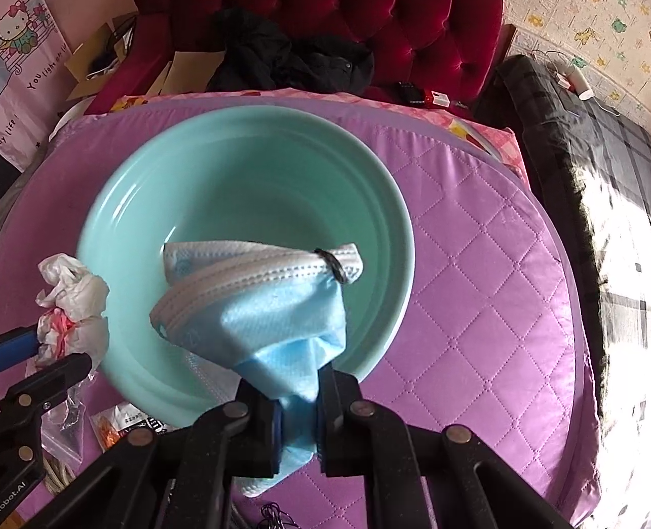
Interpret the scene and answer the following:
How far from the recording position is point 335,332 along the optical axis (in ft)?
0.325

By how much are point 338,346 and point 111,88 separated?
1.038 meters

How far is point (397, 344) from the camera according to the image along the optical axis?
0.280 meters

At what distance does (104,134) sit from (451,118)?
53.7 cm

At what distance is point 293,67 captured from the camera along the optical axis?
0.734m

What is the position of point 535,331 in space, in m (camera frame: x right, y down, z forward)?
(0.233, 0.071, 0.279)

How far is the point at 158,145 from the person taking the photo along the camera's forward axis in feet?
0.799

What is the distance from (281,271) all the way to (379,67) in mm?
1032

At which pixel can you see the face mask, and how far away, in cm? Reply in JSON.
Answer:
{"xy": [262, 317], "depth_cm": 8.9}

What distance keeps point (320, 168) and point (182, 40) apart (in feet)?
3.178

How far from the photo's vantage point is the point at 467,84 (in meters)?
0.886

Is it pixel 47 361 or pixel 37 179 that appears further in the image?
pixel 37 179

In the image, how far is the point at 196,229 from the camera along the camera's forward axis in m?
0.304

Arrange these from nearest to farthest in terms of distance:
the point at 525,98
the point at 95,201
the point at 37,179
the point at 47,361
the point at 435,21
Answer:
the point at 47,361
the point at 95,201
the point at 37,179
the point at 435,21
the point at 525,98

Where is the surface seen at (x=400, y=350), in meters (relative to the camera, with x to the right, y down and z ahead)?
(0.071, 0.080, 0.277)

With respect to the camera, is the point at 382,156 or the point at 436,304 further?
the point at 382,156

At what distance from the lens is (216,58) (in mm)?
782

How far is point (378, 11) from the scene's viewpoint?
2.356ft

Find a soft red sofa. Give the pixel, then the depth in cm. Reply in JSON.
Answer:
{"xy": [317, 2], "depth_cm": 70.6}
